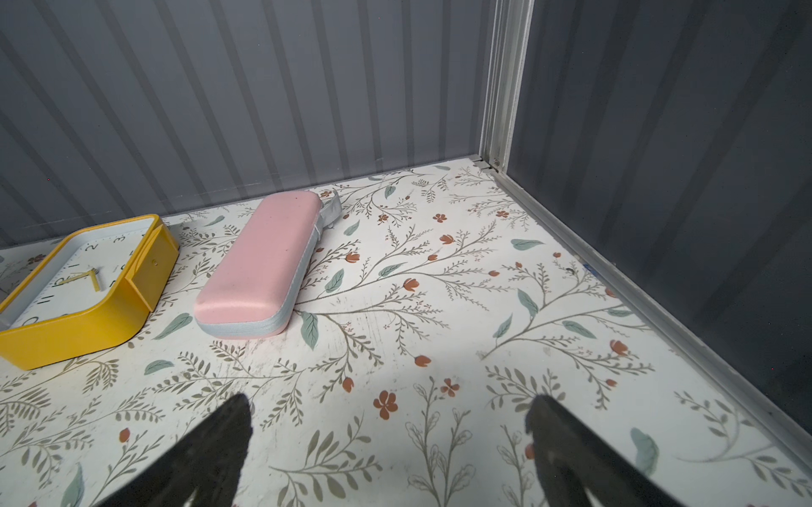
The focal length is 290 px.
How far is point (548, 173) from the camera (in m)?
0.398
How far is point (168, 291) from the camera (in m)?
0.295
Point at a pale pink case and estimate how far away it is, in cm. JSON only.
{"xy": [246, 300], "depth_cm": 22.3}
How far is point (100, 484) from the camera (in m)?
0.173
